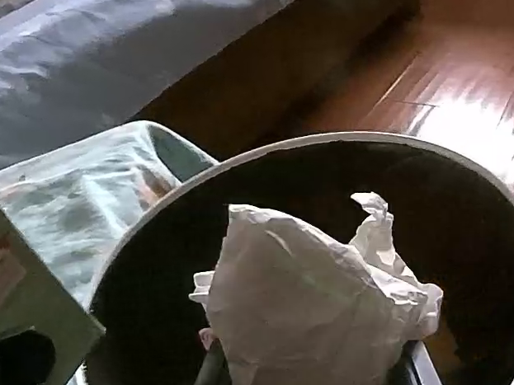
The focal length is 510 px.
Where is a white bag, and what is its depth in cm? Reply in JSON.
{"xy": [313, 319], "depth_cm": 10.8}
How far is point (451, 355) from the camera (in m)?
0.25
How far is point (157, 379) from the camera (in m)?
0.24
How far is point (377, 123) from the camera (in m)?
1.25
